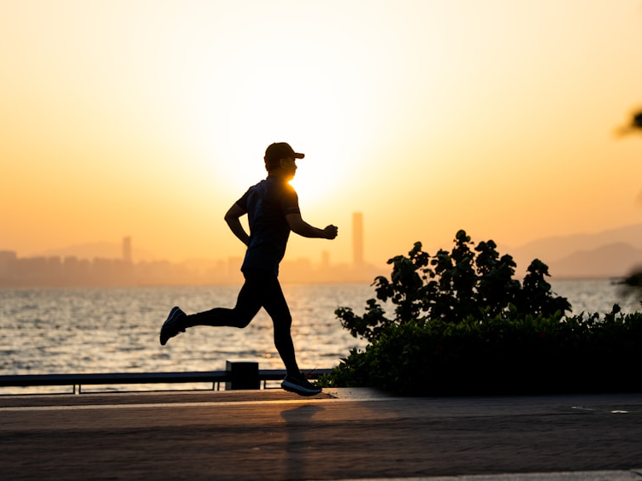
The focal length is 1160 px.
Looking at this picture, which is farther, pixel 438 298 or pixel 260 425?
pixel 438 298

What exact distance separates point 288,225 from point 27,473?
475 centimetres

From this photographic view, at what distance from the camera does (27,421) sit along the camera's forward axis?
8.35 m

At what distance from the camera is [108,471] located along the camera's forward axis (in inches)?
247

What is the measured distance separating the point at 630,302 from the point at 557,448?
394 centimetres

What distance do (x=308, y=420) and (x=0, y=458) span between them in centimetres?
242

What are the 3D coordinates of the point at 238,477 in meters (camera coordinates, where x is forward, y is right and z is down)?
(6.11, -0.43, 1.25)

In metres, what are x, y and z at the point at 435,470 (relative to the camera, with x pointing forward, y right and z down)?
(6.26, 0.62, 1.24)

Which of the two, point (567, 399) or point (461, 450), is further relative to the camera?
point (567, 399)

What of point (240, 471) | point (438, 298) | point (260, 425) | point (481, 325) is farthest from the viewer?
point (438, 298)

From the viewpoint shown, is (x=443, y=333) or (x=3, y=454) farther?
(x=443, y=333)

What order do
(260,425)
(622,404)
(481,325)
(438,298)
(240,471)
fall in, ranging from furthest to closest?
(438,298), (481,325), (622,404), (260,425), (240,471)

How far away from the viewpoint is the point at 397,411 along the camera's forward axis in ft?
29.4

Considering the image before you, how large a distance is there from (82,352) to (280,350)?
6041cm

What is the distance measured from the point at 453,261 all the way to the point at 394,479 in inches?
508

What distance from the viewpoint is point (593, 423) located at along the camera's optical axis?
321 inches

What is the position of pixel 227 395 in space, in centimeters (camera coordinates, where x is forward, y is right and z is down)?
(1031, -83, 138)

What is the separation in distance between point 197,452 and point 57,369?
172ft

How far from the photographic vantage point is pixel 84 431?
785 centimetres

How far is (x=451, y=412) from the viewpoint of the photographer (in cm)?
890

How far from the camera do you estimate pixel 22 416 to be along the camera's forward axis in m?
8.68

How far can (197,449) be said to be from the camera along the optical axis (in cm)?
702

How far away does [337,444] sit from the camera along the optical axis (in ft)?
23.6
